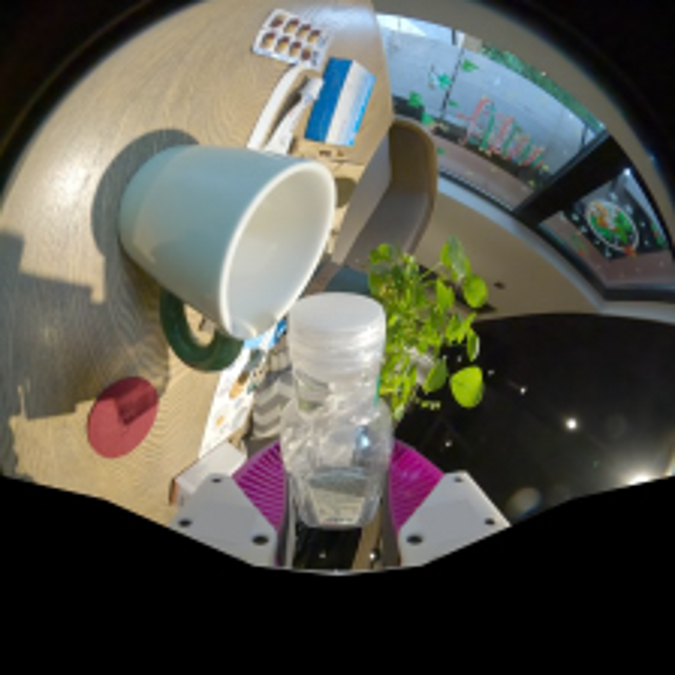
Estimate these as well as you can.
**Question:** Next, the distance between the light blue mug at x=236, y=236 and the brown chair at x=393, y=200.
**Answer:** about 55.1 inches

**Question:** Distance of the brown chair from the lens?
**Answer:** about 49.0 inches

